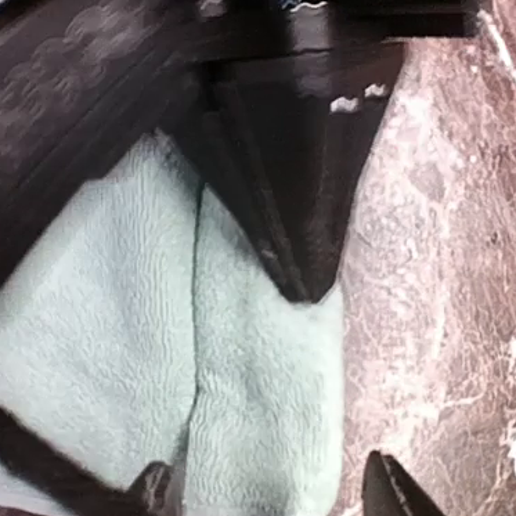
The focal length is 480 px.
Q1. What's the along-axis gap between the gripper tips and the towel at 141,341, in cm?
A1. 4.9 cm

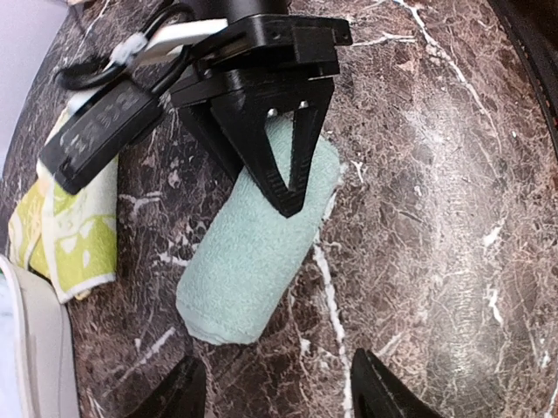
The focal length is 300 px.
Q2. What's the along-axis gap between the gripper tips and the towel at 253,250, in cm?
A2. 7.2 cm

